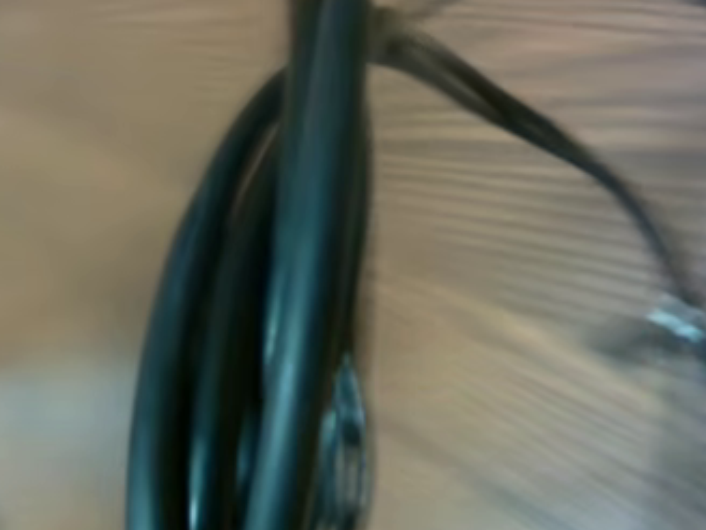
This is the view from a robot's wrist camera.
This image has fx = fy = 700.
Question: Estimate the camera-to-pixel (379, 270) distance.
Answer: The camera is 36.8 centimetres from pixel (379, 270).

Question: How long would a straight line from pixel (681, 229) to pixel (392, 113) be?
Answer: About 14.4 centimetres.

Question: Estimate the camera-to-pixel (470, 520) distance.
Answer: I'd estimate 33.0 centimetres.

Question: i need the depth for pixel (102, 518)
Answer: 51.9 centimetres.

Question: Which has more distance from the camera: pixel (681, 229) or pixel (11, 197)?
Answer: Pixel (11, 197) sits farther back.

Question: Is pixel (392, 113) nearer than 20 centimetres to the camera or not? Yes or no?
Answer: No

